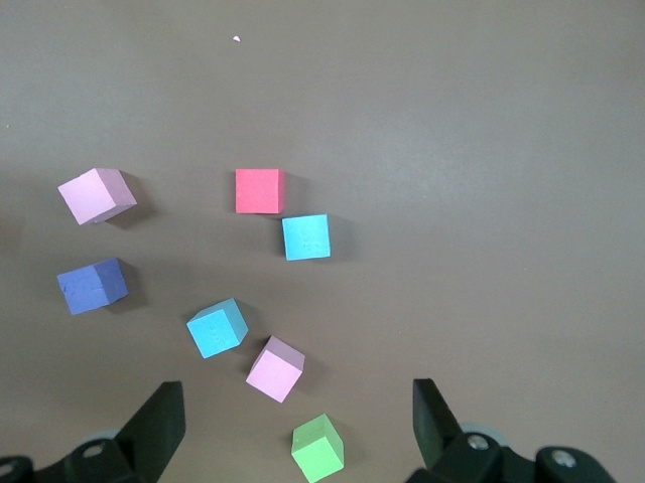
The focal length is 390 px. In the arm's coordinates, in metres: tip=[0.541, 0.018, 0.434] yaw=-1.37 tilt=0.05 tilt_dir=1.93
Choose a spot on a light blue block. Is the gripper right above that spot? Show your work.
Light blue block: pixel (307, 242)
Going straight down, the gripper lands at: (326, 252)
Gap right in the image ~ -0.025 m
Gap up in the image ~ 0.015 m
Image right, in the arm's axes = (cos(yaw), sin(yaw)) = (cos(-1.37), sin(-1.37)) = (0.199, -0.980)
Image up, in the arm's axes = (-sin(yaw), cos(yaw)) = (0.980, 0.199)
Move = gap right * image right + gap up * image up = -0.025 * (0.199, -0.980) + 0.015 * (0.980, 0.199) = (0.010, 0.027) m
New position = tip + move = (0.541, 0.018) + (0.010, 0.027) = (0.551, 0.045) m
Length of the move = sqrt(0.010**2 + 0.027**2) = 0.029 m
Lined up (within 0.02 m)? 0.029 >= 0.02, so no
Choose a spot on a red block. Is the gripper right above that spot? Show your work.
Red block: pixel (258, 186)
Going straight down, the gripper lands at: (326, 252)
Gap right in the image ~ -0.091 m
Gap up in the image ~ 0.092 m
Image right, in the arm's axes = (cos(yaw), sin(yaw)) = (cos(-1.37), sin(-1.37)) = (0.199, -0.980)
Image up, in the arm's axes = (-sin(yaw), cos(yaw)) = (0.980, 0.199)
Move = gap right * image right + gap up * image up = -0.091 * (0.199, -0.980) + 0.092 * (0.980, 0.199) = (0.072, 0.107) m
New position = tip + move = (0.541, 0.018) + (0.072, 0.107) = (0.613, 0.125) m
Length of the move = sqrt(0.072**2 + 0.107**2) = 0.129 m
Lined up (within 0.02 m)? 0.129 >= 0.02, so no
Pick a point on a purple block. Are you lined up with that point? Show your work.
Purple block: pixel (278, 366)
Going straight down, the gripper lands at: (326, 252)
Gap right in the image ~ -0.073 m
Gap up in the image ~ -0.169 m
Image right, in the arm's axes = (cos(yaw), sin(yaw)) = (cos(-1.37), sin(-1.37)) = (0.199, -0.980)
Image up, in the arm's axes = (-sin(yaw), cos(yaw)) = (0.980, 0.199)
Move = gap right * image right + gap up * image up = -0.073 * (0.199, -0.980) + (-0.169) * (0.980, 0.199) = (-0.180, 0.038) m
New position = tip + move = (0.541, 0.018) + (-0.180, 0.038) = (0.361, 0.056) m
Length of the move = sqrt((-0.180)**2 + 0.038**2) = 0.184 m
Lined up (within 0.02 m)? 0.184 >= 0.02, so no
